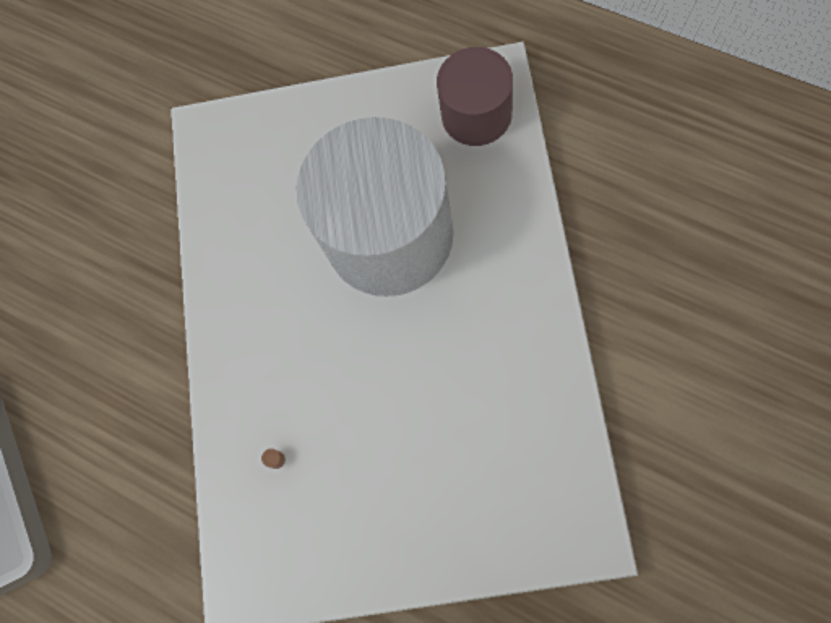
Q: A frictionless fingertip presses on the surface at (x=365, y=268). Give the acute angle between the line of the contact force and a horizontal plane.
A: About 0°.
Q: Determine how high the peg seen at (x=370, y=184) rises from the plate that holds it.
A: About 4.3 cm.
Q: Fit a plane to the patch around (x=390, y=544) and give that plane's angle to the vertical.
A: About 90°.
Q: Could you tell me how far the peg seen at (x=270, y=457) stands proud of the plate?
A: About 0.7 cm.
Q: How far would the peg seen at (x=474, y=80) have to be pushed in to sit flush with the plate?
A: About 2.3 cm.
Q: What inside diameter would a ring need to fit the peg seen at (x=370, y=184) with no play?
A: About 4.7 cm.
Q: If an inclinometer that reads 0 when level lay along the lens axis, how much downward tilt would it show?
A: About 73°.
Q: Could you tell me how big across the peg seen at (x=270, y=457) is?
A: About 0.6 cm.
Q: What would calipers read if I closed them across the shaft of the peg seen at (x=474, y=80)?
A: About 2.7 cm.
